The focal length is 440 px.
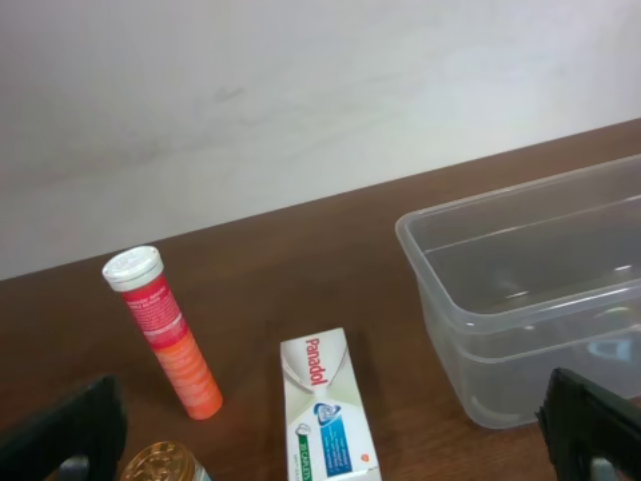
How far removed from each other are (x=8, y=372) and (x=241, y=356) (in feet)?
0.81

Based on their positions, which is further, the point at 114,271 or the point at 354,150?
the point at 354,150

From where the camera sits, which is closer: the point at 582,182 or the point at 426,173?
the point at 582,182

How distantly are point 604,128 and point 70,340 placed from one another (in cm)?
75.9

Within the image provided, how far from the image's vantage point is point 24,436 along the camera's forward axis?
0.225 feet

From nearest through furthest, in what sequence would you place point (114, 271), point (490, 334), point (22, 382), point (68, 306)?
point (490, 334) → point (114, 271) → point (22, 382) → point (68, 306)

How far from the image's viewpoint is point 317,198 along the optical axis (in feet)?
2.09

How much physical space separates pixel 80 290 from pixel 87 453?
53.4 centimetres

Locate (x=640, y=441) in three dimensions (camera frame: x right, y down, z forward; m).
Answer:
(0.049, 0.031, 0.064)

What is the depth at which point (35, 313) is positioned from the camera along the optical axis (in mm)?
527

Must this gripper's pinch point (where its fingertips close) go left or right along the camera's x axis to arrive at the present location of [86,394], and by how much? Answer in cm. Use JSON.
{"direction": "left", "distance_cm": 4.7}

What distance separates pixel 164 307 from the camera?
276mm

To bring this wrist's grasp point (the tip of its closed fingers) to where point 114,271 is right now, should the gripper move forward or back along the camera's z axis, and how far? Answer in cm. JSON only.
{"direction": "forward", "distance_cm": 16.3}

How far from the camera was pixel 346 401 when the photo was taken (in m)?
0.28

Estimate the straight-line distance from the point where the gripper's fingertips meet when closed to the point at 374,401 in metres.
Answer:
0.22

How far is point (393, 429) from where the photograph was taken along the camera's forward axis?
11.00 inches

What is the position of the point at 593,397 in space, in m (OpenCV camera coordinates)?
(0.050, 0.028, 0.076)

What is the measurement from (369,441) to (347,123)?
1.443 ft

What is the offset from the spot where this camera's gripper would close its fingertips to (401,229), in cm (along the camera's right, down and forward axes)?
(5.4, -4.2, 20.7)

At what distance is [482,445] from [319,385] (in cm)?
10.8

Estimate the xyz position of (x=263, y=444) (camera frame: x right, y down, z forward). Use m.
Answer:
(-0.038, 0.137, 0.292)

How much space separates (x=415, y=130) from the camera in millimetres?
607

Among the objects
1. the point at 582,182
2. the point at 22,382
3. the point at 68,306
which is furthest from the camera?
the point at 68,306

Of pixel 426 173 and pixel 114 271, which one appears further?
pixel 426 173

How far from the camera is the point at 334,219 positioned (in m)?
0.57

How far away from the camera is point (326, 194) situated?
2.085 ft

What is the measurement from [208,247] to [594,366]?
0.46m
